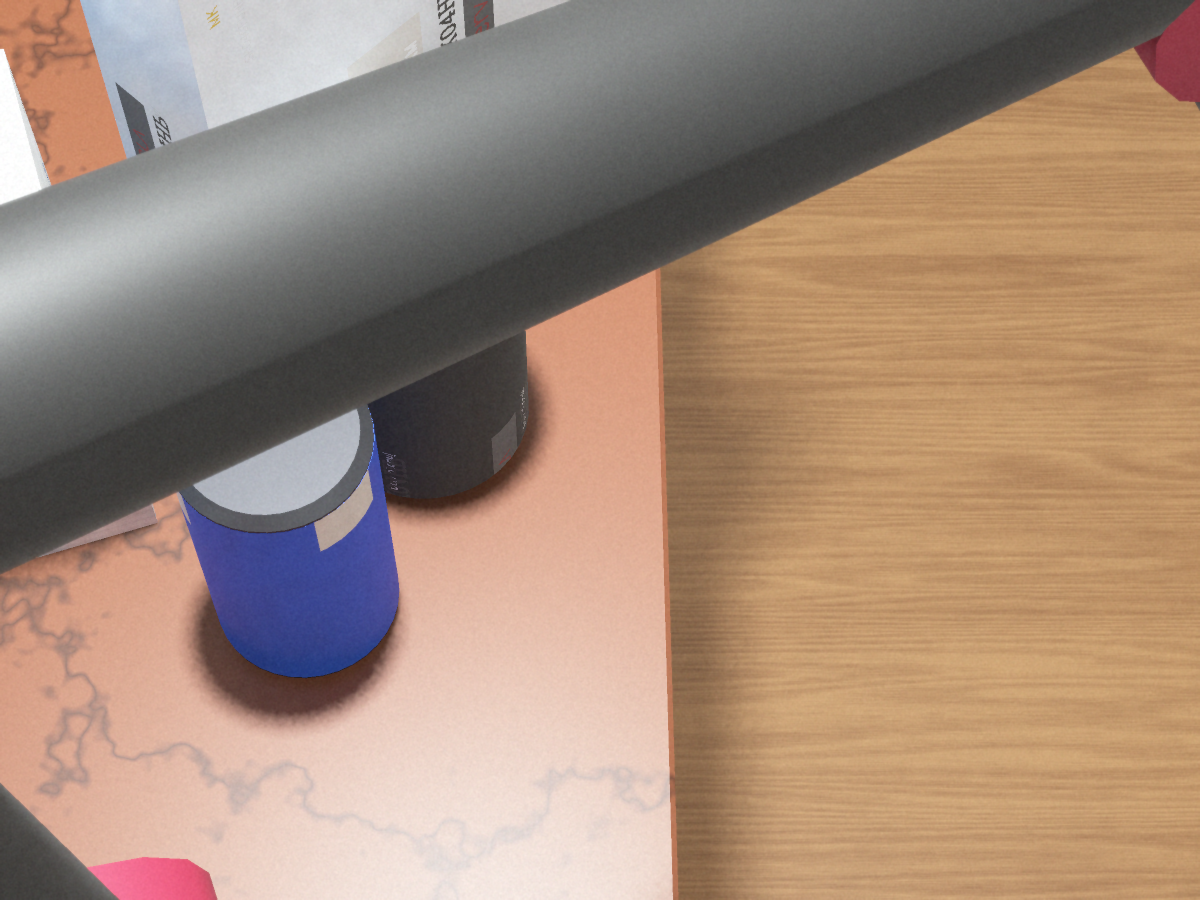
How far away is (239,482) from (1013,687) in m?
0.986

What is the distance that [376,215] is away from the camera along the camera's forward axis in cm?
38.7

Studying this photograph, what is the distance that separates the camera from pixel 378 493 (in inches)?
28.49

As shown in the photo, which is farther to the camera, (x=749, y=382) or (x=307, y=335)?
(x=749, y=382)

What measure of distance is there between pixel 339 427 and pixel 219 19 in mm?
132

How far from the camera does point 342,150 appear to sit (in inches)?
15.35

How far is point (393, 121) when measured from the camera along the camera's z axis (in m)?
0.398

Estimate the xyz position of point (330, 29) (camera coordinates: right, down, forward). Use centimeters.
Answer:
(-8.6, -13.4, 70.3)

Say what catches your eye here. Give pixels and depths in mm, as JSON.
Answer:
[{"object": "can", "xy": [300, 550], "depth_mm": 701}]

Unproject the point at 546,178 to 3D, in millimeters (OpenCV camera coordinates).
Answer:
(-10, -50, 409)

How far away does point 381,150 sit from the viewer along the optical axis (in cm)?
39.2

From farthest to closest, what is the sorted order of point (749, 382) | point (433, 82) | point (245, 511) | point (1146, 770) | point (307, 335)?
1. point (749, 382)
2. point (1146, 770)
3. point (245, 511)
4. point (433, 82)
5. point (307, 335)

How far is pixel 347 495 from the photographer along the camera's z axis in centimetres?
69.3

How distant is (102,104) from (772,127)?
534 mm

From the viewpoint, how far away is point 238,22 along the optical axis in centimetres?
66.3

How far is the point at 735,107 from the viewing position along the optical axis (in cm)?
43.8

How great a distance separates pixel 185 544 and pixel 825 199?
1.048 meters

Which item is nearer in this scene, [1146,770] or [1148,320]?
[1146,770]
